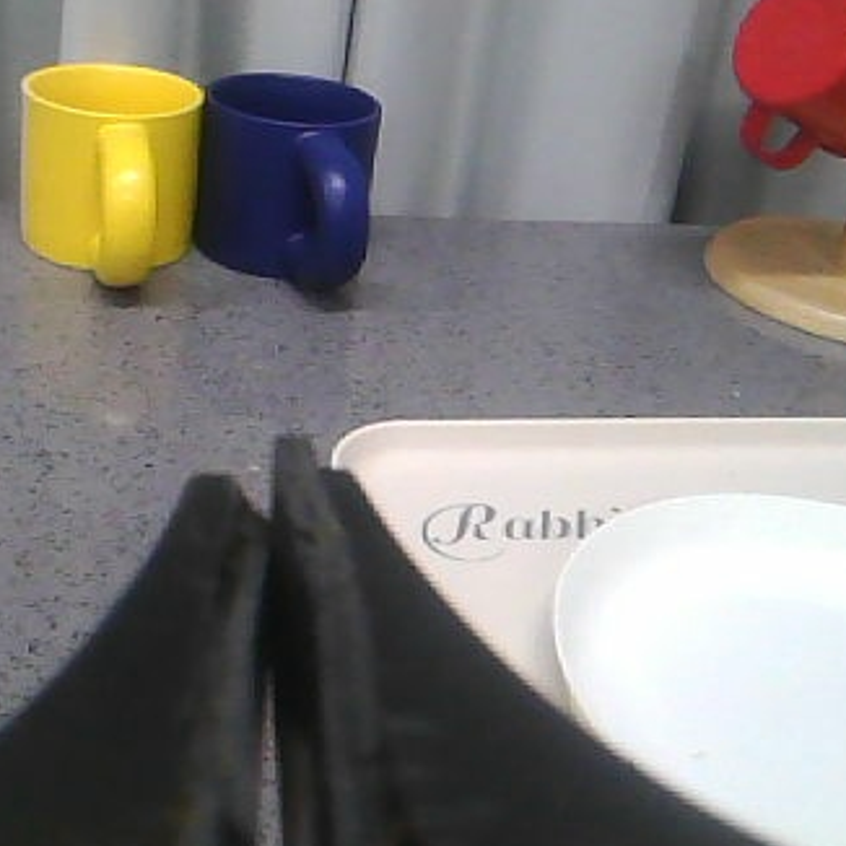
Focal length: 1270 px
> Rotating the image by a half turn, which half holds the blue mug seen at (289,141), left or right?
right
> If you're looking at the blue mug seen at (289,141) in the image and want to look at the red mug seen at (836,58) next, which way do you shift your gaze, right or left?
right
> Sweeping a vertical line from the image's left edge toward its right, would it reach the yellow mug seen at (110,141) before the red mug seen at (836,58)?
yes
